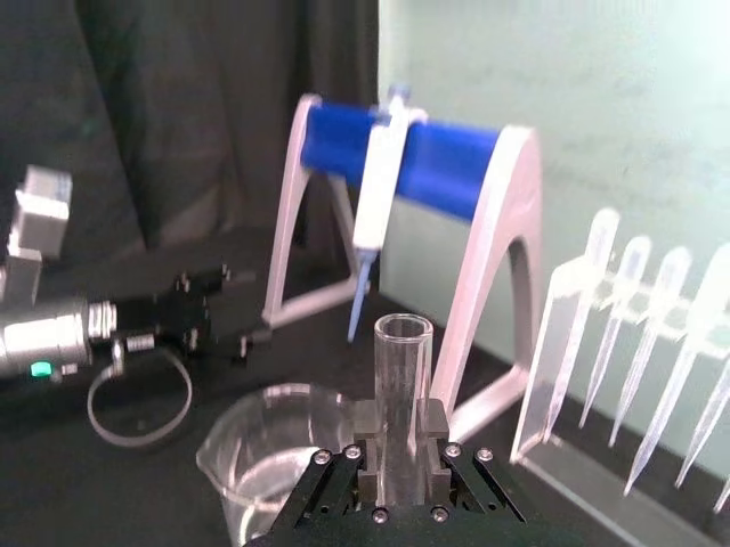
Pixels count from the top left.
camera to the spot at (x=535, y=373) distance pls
about 35.4 centimeters

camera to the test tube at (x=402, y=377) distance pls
about 13.7 centimeters

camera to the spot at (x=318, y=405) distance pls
about 30.9 centimeters

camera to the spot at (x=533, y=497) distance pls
about 36.6 centimeters

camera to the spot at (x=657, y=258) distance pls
about 64.3 centimeters

